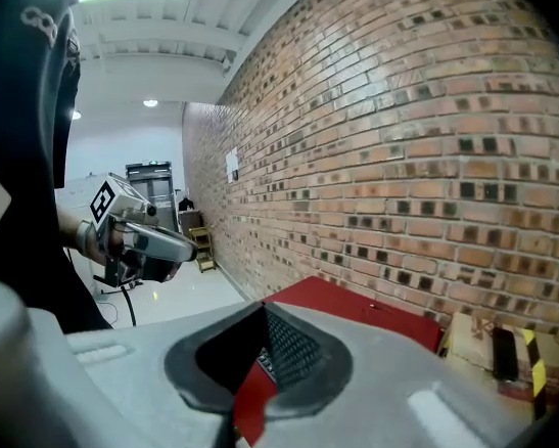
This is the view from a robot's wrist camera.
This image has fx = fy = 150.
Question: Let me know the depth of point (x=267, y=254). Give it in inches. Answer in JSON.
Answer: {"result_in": 46.6}

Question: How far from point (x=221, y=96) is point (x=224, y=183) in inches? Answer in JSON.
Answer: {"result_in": 44.0}

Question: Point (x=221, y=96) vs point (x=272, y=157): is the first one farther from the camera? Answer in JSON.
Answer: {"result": true}

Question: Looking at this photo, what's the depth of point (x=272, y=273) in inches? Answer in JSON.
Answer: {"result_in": 46.0}

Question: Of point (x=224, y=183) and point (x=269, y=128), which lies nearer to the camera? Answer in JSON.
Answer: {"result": "point (x=269, y=128)"}

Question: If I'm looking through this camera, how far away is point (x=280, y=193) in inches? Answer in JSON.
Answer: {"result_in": 37.2}

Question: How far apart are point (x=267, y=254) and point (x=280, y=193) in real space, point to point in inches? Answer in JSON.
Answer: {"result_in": 19.5}

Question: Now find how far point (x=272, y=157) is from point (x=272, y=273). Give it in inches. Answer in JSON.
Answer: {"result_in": 33.4}

